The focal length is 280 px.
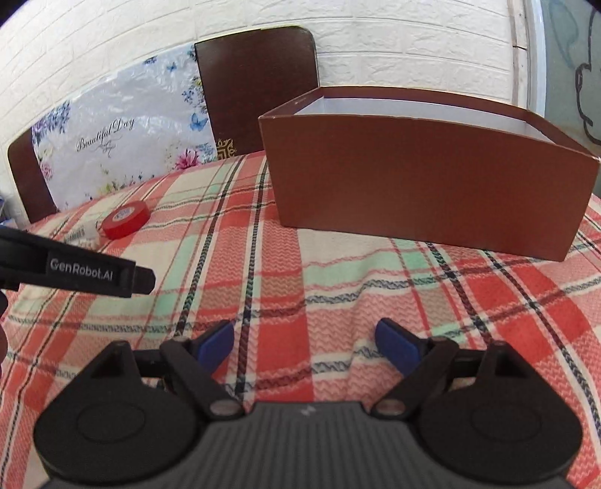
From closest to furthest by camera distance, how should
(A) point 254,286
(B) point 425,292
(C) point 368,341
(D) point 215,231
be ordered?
(C) point 368,341 < (B) point 425,292 < (A) point 254,286 < (D) point 215,231

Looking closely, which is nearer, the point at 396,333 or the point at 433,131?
the point at 396,333

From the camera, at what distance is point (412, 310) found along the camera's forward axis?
156mm

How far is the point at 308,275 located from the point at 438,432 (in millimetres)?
158

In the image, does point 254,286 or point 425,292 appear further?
point 254,286

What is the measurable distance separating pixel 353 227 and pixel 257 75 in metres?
0.356

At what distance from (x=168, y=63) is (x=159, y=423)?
0.541 m

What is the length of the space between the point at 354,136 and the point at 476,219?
0.362 ft

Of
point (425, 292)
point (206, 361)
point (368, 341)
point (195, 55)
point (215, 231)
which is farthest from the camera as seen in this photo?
point (195, 55)

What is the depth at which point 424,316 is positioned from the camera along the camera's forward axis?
0.497 ft

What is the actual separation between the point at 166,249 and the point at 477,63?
658 millimetres

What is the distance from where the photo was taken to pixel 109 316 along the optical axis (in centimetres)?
18.3

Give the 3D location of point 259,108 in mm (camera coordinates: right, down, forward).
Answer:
(-84, -263, 434)

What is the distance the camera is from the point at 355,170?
0.193 meters

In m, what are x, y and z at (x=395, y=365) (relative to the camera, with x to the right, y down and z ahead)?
(0.038, 0.046, 0.112)

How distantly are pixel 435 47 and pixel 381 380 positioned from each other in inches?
23.01

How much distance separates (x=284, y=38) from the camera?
1.198 ft

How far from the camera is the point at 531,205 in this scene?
156mm

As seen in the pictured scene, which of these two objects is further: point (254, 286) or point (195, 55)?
point (195, 55)

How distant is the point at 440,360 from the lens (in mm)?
75

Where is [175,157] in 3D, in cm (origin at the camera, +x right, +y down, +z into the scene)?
(-25.2, -19.4, 46.6)

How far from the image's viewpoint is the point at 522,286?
0.510 feet

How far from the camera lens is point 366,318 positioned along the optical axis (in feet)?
0.508
